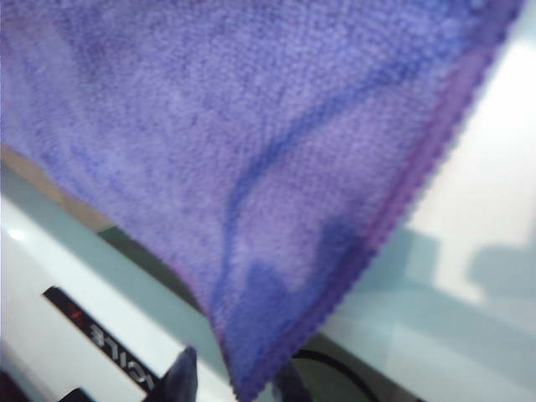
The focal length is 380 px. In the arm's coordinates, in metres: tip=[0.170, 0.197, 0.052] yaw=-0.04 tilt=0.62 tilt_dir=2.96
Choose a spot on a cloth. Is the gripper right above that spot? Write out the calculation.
Cloth: at (210, 126)
Where the gripper would land: (261, 324)
Error right in the picture ~ -0.021 m
Error up in the picture ~ 0.050 m
Picture right, in the arm's axes = (cos(yaw), sin(yaw)) = (cos(-0.04), sin(-0.04)) = (0.999, -0.040)
Picture up, in the arm's axes = (-sin(yaw), cos(yaw)) = (0.040, 0.999)
Move = error right * picture right + error up * picture up = -0.021 * (0.999, -0.040) + 0.050 * (0.040, 0.999) = (-0.019, 0.051) m
Goal = tip + move = (0.170, 0.197) + (-0.019, 0.051) = (0.151, 0.248) m
Length of the move = sqrt((-0.019)**2 + 0.051**2) = 0.054 m
Lined up (within 0.02 m)? 0.054 >= 0.02, so no
